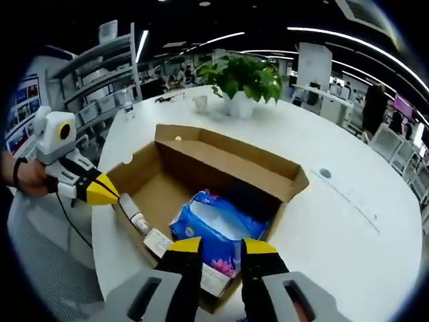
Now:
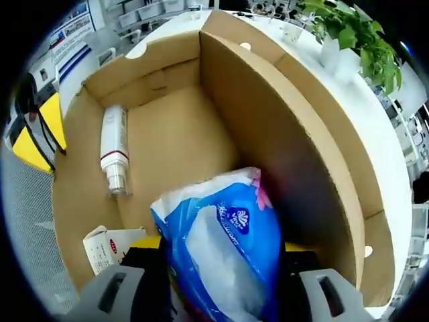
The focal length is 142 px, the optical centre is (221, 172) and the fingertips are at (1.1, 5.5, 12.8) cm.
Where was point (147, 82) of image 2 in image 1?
[138, 175]
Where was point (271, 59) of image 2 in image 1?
[194, 137]
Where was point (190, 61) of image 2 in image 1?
[156, 158]
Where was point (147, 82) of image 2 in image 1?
[138, 176]
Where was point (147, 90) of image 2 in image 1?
[139, 181]
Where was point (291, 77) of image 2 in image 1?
[209, 141]
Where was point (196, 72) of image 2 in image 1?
[160, 164]
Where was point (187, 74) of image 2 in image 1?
[157, 166]
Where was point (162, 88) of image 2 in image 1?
[146, 177]
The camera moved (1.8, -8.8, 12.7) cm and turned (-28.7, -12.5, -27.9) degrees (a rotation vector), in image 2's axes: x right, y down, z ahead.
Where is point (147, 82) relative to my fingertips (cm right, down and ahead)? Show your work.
Match in image 1: (138, 175)
Lens distortion: too large to triangulate
Estimated depth: about 13.5 cm
Right of the camera: about -9.4 cm
Down from the camera: about -11.4 cm
From the fingertips = (right, down, depth) - fingertips = (-9.4, -11.4, 13.5) - (1.1, 5.5, 12.8) = (-10.5, -16.9, 0.7) cm
Between the fingers? no
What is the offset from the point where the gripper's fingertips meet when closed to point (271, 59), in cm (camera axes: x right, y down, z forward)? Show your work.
Match in image 1: (194, 137)
Lens distortion: too large to triangulate
Estimated depth: about 17.2 cm
Right of the camera: about 8.5 cm
Down from the camera: about -19.1 cm
From the fingertips = (right, down, depth) - fingertips = (8.5, -19.1, 17.2) - (1.1, 5.5, 12.8) = (7.4, -24.6, 4.4) cm
Between the fingers? no
